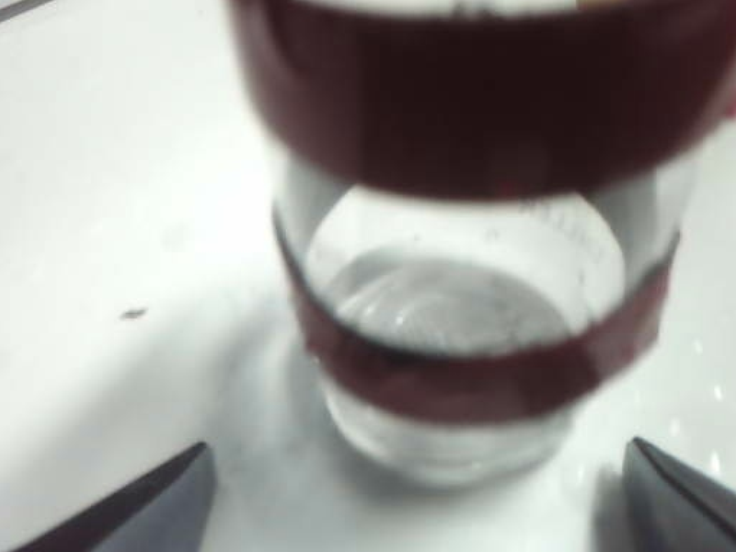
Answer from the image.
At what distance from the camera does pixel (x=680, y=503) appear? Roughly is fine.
roughly 9 cm

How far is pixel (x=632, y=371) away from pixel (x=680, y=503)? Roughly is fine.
roughly 6 cm

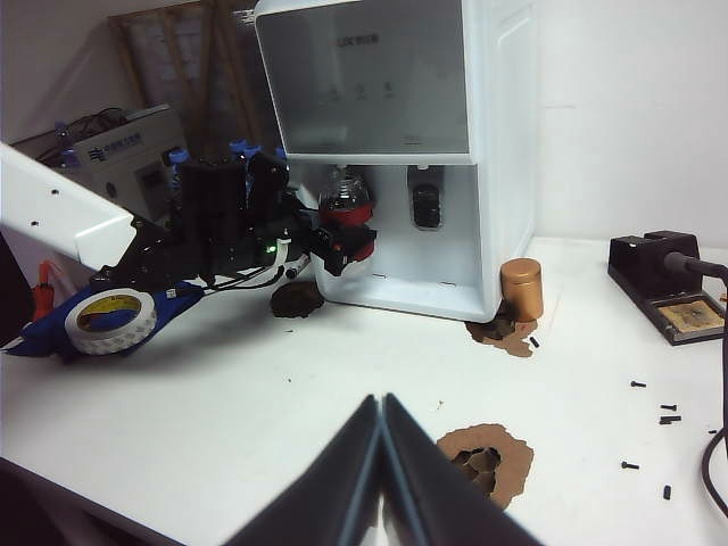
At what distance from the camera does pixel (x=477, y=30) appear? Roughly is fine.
roughly 46 cm

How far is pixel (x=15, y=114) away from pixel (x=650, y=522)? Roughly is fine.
roughly 234 cm

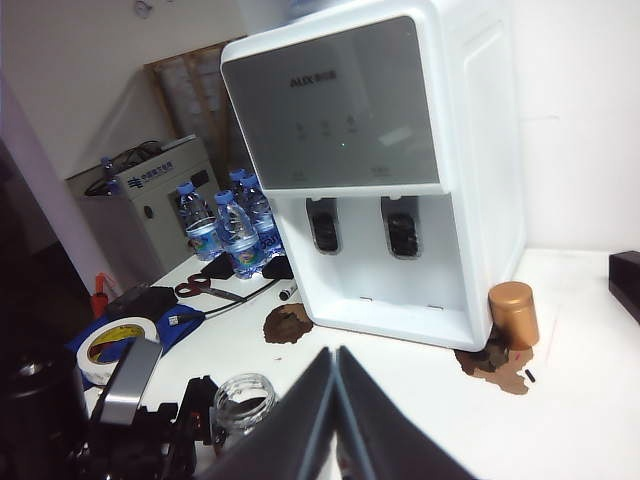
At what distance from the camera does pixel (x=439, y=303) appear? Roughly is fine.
roughly 57 cm

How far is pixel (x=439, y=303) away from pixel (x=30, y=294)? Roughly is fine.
roughly 316 cm

